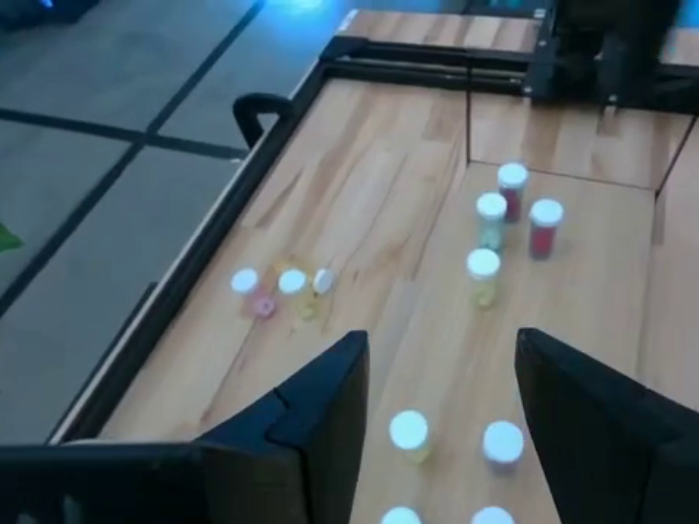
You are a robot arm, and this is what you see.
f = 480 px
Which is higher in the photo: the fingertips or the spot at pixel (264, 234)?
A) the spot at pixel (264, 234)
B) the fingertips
A
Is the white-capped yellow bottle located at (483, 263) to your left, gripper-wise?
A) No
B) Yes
A
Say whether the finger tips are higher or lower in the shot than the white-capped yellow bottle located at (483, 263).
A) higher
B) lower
B
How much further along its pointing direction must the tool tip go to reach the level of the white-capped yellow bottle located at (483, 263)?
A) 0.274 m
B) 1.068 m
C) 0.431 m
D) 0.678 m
A
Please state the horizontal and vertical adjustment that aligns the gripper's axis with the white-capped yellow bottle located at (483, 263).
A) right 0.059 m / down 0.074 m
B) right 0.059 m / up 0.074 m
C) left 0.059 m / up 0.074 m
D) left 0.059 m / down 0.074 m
A
